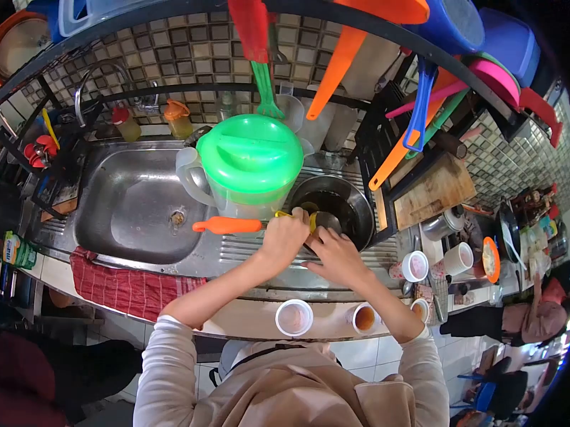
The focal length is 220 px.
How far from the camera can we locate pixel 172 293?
426mm

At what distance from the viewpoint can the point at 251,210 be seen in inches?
15.09

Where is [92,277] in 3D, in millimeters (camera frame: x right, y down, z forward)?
(-491, 167, 385)

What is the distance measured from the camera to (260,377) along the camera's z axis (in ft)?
0.73

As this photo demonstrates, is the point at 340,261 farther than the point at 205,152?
Yes

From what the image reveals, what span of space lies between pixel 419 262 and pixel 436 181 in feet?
0.73

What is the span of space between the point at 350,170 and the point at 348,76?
11.93 inches

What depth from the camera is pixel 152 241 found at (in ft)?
1.92

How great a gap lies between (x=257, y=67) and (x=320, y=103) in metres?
0.34

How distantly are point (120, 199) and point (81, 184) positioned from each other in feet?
0.54

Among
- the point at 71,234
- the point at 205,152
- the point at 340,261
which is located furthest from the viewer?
the point at 71,234

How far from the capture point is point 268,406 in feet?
0.54

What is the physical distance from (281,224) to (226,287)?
0.13 m

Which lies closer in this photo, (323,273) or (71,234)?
(323,273)

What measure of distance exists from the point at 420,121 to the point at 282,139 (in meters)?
0.21

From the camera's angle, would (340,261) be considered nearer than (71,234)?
Yes

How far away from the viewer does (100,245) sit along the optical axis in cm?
50.9

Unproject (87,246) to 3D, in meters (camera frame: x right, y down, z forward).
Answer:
(-0.600, 0.097, 0.463)

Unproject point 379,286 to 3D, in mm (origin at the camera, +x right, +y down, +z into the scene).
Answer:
(162, 120, 331)

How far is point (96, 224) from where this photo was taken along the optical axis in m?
0.53

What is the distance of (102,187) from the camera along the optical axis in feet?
1.92

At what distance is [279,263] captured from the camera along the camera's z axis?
325 millimetres

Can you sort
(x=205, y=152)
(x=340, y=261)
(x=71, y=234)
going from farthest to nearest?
(x=71, y=234) → (x=340, y=261) → (x=205, y=152)
